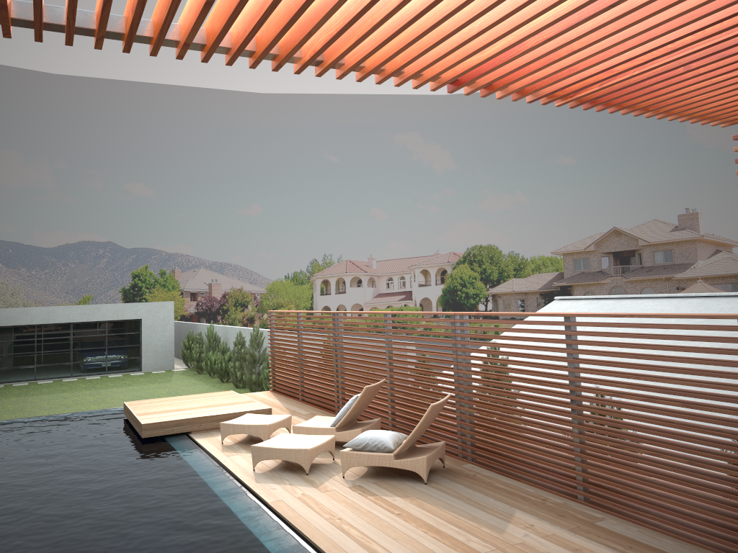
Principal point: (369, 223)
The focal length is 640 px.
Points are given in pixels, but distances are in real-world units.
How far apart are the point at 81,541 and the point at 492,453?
4153 mm

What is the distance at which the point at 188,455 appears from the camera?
8.42 meters

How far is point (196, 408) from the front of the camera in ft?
34.7

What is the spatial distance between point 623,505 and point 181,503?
13.7 feet

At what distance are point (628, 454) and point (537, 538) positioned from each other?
43.1 inches

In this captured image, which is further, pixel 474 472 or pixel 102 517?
pixel 474 472

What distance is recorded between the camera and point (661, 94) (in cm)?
371

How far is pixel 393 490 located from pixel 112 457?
417 centimetres

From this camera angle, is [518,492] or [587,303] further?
[587,303]

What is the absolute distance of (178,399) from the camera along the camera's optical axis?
11.7 metres

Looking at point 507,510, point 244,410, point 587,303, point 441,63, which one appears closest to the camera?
point 441,63

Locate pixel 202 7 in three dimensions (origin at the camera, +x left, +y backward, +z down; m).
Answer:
(0.61, -2.36, -0.80)

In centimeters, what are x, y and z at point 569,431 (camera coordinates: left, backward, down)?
(-190, -603, 198)

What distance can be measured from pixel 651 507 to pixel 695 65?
371cm

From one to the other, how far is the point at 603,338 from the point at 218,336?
13.6m

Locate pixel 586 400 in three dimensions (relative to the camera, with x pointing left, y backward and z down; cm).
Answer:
(-198, -581, 162)

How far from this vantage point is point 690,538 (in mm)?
4893

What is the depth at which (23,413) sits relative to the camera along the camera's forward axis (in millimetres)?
16256

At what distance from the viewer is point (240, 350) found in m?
19.3

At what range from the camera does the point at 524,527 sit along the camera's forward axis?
17.5ft

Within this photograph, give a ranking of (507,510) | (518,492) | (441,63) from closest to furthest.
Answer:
(441,63), (507,510), (518,492)

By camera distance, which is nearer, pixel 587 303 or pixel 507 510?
pixel 507 510

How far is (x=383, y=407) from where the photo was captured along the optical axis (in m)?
9.27
